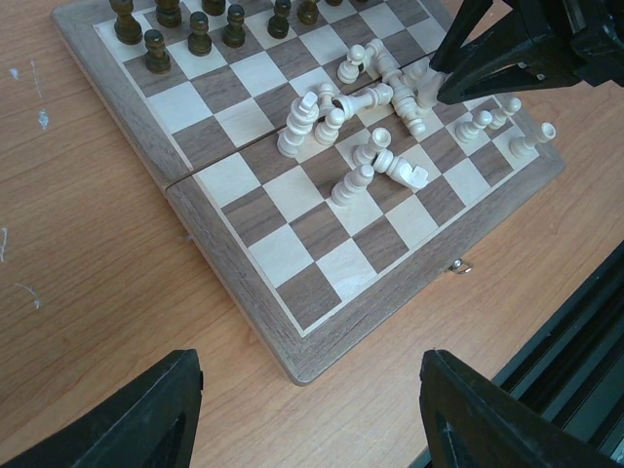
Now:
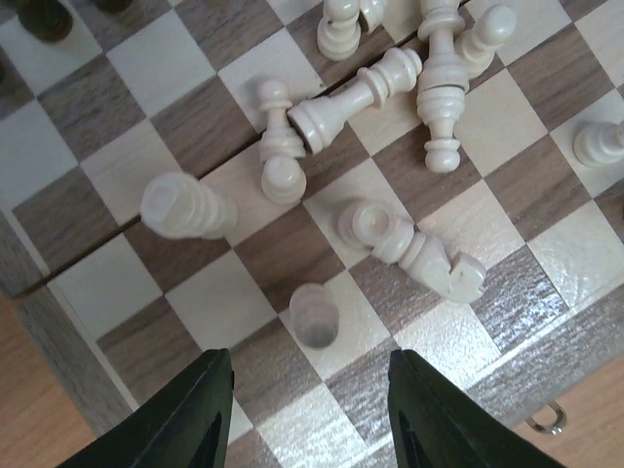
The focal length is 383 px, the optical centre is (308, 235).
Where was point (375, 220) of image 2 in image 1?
[381, 137]
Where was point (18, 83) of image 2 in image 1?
[179, 72]
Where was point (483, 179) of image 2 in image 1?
[418, 143]
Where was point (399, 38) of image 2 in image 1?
[374, 78]
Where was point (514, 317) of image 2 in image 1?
[441, 208]
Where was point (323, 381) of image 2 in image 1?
[351, 237]
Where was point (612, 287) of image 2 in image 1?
[483, 197]
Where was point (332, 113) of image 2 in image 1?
[355, 102]
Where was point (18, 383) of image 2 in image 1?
[140, 257]
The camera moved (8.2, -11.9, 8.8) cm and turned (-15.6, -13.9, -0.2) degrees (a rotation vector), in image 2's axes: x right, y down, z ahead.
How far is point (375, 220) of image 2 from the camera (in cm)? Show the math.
Match in image 1: (381, 137)
Lens distortion: small
Corrected for the turn = (381, 137) rotated by (15.6, 13.9, 0.2) degrees = (502, -1)
Parallax in y = -1 - 220 = -221 px
Pixels from centre = -1 - 235 = -236 px
Depth = (focal length · move down - pixels from centre · move ahead) / parallax = (383 · (-11.9) - (-236) · 8.8) / (-221) = (-4557.7 - (-2076.8)) / (-221) = -2480.9 / (-221) = 11.2 cm
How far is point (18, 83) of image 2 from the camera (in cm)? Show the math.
Match in image 1: (179, 72)
Lens distortion: small
Corrected for the turn = (179, 72) rotated by (15.6, 13.9, 0.2) degrees = (265, -58)
Parallax in x = 265 - 18 = 247 px
Pixels from centre = 265 - 308 = -43 px
Depth = (focal length · move right - pixels from centre · move ahead) / parallax = (383 · 8.2 - (-43) · 8.8) / 247 = (3140.6 - (-378.4)) / 247 = 3519 / 247 = 14.2 cm
